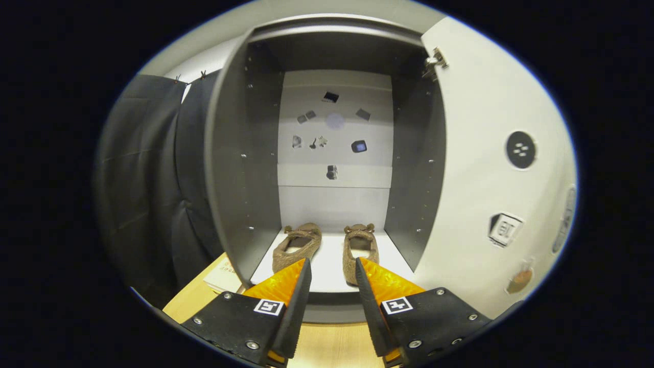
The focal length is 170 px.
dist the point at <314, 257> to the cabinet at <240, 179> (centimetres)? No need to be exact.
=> Around 25 cm.
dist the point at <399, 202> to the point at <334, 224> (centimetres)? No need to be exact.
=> Around 21 cm.
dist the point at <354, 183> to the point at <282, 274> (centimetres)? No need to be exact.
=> Around 39 cm.
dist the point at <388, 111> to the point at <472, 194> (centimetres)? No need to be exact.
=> Around 40 cm.
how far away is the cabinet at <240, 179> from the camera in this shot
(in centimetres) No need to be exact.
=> Around 26 cm.
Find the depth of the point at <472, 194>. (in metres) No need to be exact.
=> Around 0.15 m.
